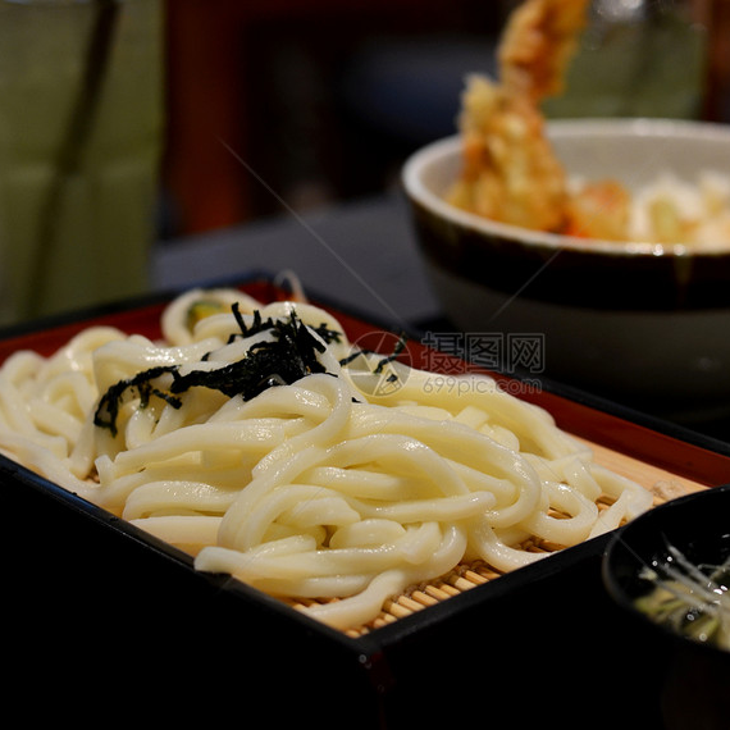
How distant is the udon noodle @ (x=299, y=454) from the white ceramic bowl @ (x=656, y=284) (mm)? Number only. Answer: 146
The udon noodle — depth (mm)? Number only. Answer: 440
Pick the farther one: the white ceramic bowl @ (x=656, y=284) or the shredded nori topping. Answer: white ceramic bowl
